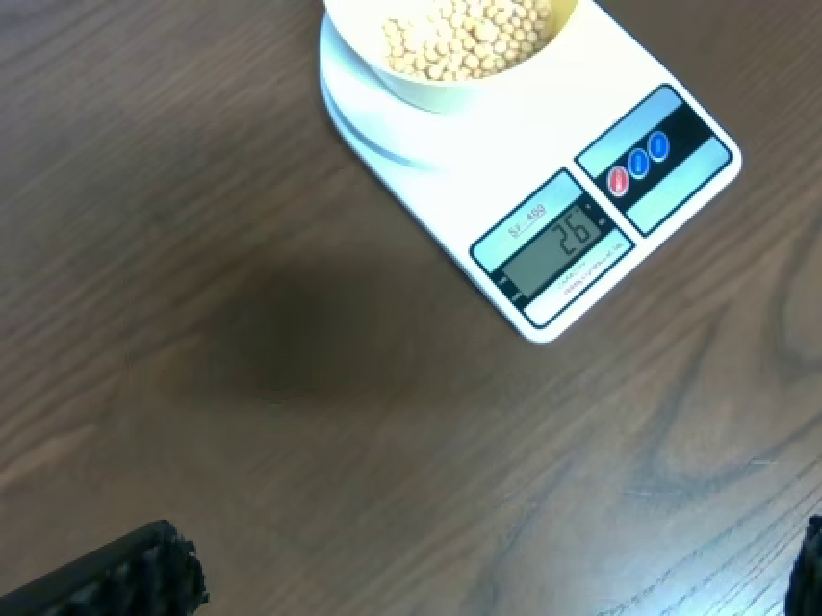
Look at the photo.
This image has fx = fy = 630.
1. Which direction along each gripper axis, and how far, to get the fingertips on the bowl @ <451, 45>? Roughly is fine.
Left by 2 cm / up by 7 cm / forward by 27 cm.
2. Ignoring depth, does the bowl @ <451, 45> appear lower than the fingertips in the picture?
No.
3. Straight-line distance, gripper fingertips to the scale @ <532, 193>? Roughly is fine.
25 cm.
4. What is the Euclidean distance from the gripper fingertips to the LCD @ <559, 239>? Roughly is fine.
24 cm.
